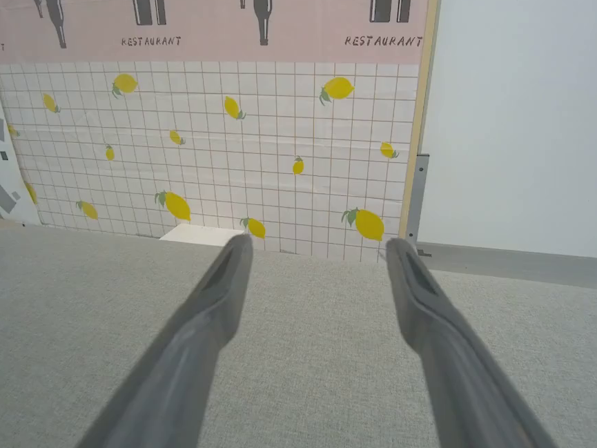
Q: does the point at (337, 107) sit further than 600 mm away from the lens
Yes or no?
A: yes
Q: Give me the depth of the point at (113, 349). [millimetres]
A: approx. 300 mm
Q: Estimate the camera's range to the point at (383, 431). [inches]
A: approx. 9.1 in
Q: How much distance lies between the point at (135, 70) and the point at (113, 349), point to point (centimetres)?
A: approx. 85.4 cm
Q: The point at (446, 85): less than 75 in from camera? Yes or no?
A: yes
